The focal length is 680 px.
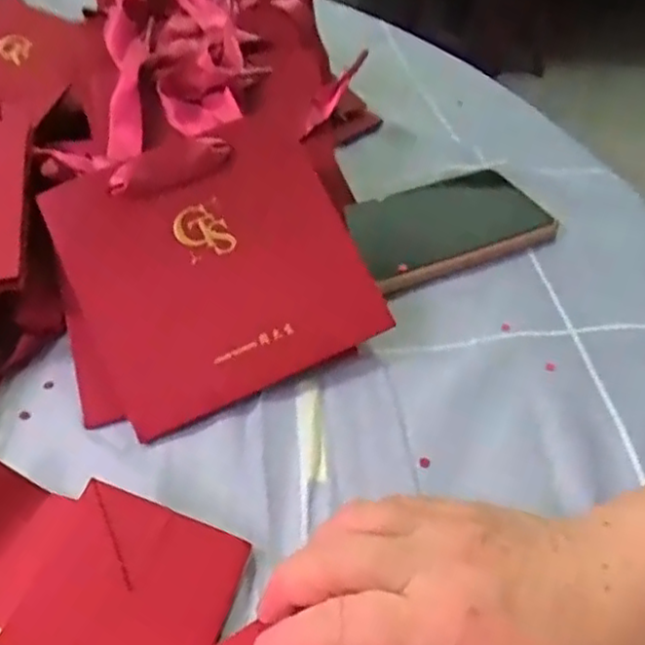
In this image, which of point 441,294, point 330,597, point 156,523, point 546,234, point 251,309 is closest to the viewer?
point 330,597

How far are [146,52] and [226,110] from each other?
6.7cm

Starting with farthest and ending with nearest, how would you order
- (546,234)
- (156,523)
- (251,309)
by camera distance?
1. (546,234)
2. (251,309)
3. (156,523)

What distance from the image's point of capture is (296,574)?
0.819 ft

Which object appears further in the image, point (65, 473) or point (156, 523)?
point (65, 473)

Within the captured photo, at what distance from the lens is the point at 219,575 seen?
268 mm

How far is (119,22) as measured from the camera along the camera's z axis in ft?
1.386

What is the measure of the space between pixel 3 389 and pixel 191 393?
0.332ft

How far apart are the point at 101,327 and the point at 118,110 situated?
14.2 centimetres

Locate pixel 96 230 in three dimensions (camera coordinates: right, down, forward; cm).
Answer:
(-11.5, -4.7, 34.8)

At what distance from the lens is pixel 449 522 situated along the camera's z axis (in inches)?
9.62

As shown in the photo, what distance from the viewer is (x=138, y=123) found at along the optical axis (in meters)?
0.398

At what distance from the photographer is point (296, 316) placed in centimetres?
35.0

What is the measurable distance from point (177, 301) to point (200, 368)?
38mm

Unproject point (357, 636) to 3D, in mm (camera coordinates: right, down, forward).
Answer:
(11, 102, 221)

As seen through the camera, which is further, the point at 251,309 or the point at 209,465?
the point at 251,309

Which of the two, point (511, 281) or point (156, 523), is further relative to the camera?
point (511, 281)

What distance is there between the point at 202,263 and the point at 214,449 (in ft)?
0.321

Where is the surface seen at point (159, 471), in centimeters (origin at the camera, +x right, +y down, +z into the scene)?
(-7.5, 6.8, 31.4)

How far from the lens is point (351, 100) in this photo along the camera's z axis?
0.549 metres

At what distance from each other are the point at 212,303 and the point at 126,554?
134mm

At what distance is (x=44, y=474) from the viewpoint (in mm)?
318

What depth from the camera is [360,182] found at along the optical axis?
0.497 m
